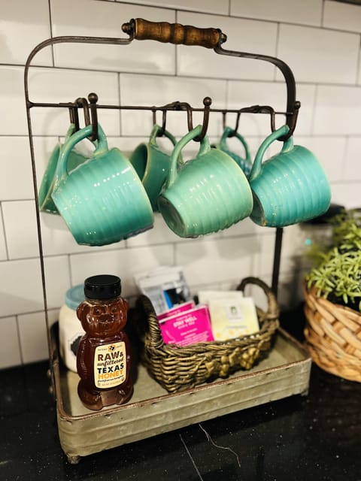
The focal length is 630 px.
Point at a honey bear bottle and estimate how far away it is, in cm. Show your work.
Location: (104, 345)
Endpoints: (104, 274), (104, 405)
Span in pixels = 405 - 274 = 131 px
Real span ≈ 16.4 cm
Depth = focal length * real span / span in pixels = 630 * 16.4 / 131 = 78.9 cm
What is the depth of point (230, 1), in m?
0.911
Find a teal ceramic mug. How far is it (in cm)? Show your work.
Location: (100, 195)
Endpoints: (70, 137), (124, 238)
Span in pixels = sqrt((124 - 70)^2 + (238 - 137)^2) = 115 px
Real span ≈ 12.7 cm
Depth = focal length * real span / span in pixels = 630 * 12.7 / 115 = 69.6 cm
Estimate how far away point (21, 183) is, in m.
0.873
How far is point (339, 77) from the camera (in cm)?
103.3
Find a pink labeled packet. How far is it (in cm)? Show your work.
Location: (187, 327)
Endpoints: (162, 333), (210, 322)
Span in pixels = sqrt((210 - 162)^2 + (333 - 322)^2) = 49 px
Real span ≈ 6.9 cm
Depth = focal length * real span / span in pixels = 630 * 6.9 / 49 = 88.7 cm
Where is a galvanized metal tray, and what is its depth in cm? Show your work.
Location: (172, 406)
Endpoints: (59, 424), (310, 370)
Span in pixels = sqrt((310 - 59)^2 + (424 - 370)^2) = 257 px
Real span ≈ 33.2 cm
Depth = focal length * real span / span in pixels = 630 * 33.2 / 257 = 81.4 cm
